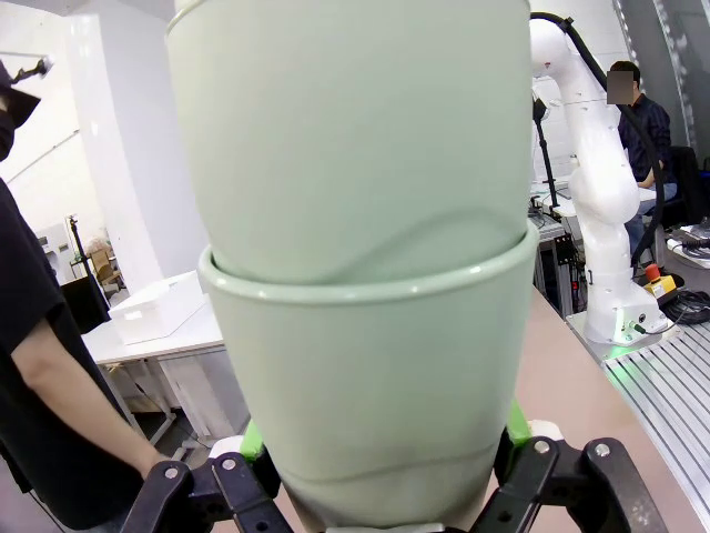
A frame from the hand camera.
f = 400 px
Seen from the camera, the point at (148, 102) lies at a depth of 188.9 centimeters.
The point at (558, 349) has a depth from the camera of 64.2 centimeters.
The Euclidean distance from the point at (545, 466) to the point at (369, 273) measures 6.9 centimeters.
The point at (576, 188) sits 77.5 centimeters from the camera.
From where the picture was taken, the point at (550, 251) is about 212.3 centimeters away.
From the look of it, the point at (369, 273) is 6.5 centimeters from the camera.
